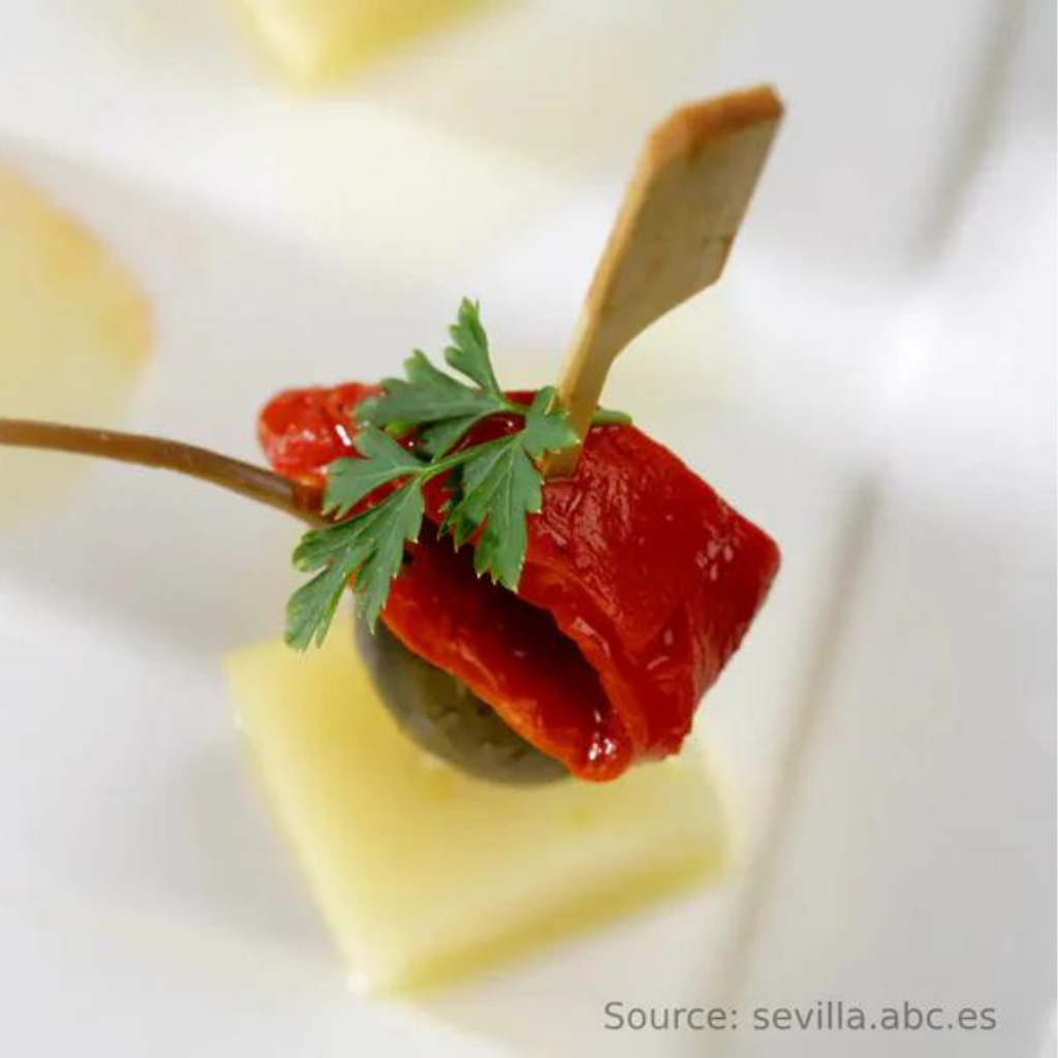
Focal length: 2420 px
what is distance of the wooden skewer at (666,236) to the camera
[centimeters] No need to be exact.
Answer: 16 cm
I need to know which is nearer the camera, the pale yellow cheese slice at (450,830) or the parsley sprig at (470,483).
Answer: The parsley sprig
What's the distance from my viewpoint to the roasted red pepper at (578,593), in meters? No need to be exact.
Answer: 0.18 m
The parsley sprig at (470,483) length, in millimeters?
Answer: 26 mm
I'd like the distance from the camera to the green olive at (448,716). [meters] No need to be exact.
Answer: 0.20 m
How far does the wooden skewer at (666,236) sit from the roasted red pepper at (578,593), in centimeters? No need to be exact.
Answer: 3 cm
